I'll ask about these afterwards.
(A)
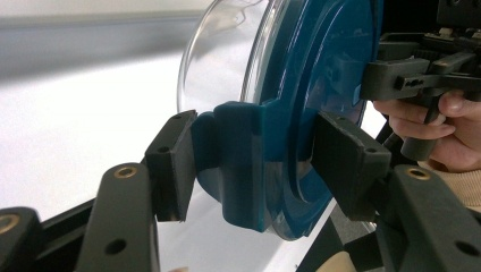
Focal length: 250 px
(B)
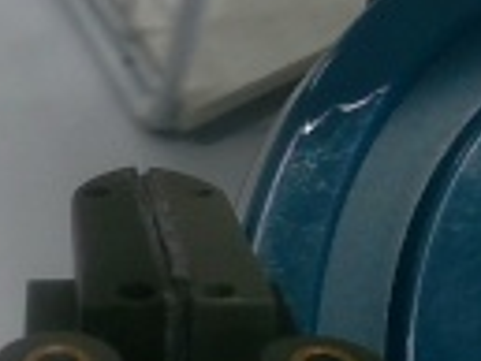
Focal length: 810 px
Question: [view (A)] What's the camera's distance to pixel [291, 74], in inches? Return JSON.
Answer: {"answer_in": 4}

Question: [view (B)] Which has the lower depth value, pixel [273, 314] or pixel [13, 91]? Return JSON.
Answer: {"answer": "pixel [273, 314]"}

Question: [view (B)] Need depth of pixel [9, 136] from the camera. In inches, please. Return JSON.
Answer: {"answer_in": 6}

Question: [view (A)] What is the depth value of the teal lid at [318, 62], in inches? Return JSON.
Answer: {"answer_in": 4}

